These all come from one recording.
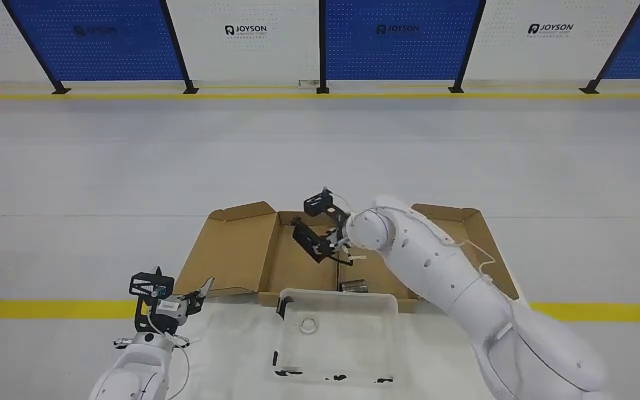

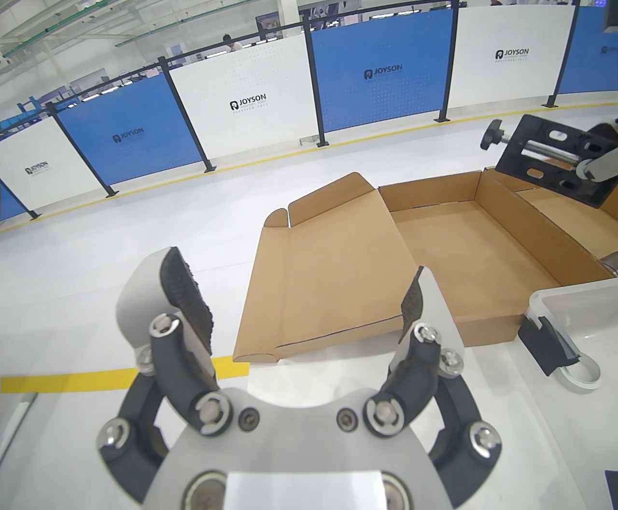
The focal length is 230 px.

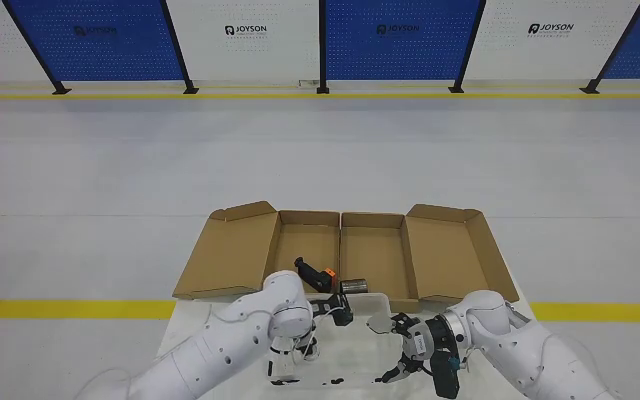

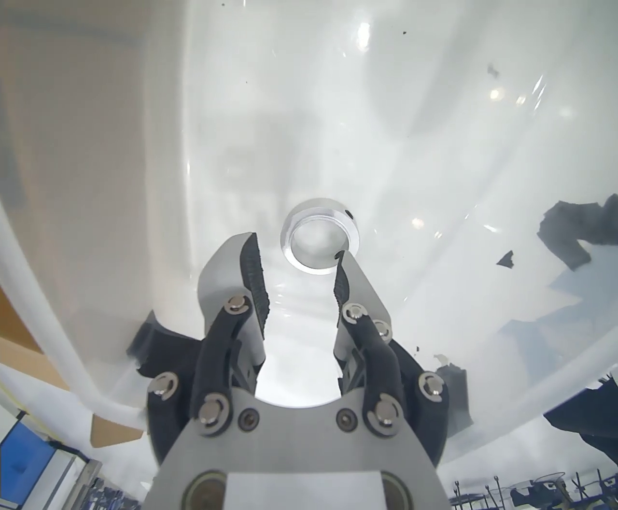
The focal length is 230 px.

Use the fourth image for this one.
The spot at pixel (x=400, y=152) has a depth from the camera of 124 mm.
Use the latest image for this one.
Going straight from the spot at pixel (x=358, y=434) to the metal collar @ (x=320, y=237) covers 117 mm.
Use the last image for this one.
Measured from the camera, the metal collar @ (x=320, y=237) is 158 mm away.
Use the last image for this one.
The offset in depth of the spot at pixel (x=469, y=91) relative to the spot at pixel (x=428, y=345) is -41 mm.
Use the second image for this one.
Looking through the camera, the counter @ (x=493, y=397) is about 233 mm away.
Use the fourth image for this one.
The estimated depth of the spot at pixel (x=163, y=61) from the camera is 105 mm.
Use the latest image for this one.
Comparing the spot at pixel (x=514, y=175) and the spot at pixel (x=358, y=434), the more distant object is the spot at pixel (x=514, y=175).
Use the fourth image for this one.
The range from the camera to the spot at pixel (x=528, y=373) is 85 mm.
